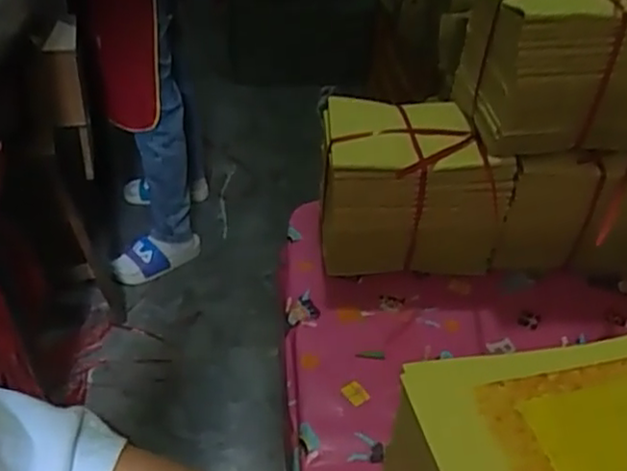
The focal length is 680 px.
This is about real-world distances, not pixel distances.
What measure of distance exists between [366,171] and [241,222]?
4.372 feet

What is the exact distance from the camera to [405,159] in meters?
0.577

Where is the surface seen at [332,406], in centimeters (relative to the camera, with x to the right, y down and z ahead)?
(1.5, 13.9, 56.0)

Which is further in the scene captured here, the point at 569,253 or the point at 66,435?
the point at 569,253

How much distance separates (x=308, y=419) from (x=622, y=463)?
258 mm

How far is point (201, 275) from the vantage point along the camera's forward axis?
1.688m

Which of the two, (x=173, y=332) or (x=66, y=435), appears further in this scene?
(x=173, y=332)

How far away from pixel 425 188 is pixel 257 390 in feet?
2.936

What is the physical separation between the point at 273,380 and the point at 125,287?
52.3 centimetres

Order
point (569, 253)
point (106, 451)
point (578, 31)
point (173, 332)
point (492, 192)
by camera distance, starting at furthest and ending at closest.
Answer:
point (173, 332), point (569, 253), point (492, 192), point (578, 31), point (106, 451)

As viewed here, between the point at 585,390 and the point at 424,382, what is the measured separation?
0.304 ft

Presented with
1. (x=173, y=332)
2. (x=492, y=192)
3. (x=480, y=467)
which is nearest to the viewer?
(x=480, y=467)

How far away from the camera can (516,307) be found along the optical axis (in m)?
0.641

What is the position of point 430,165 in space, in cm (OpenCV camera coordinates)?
(10.0, -6.0, 57.9)

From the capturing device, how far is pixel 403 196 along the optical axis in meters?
0.590

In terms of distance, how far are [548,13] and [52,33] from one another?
1081mm

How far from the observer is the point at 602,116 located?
1.901 feet

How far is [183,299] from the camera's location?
1.647 m

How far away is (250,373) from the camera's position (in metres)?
1.419

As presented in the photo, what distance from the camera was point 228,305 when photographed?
1.632 m

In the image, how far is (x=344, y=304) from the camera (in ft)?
2.090

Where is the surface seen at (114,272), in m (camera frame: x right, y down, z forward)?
(-0.491, 0.090, 1.693)

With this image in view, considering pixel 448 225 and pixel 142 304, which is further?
pixel 142 304
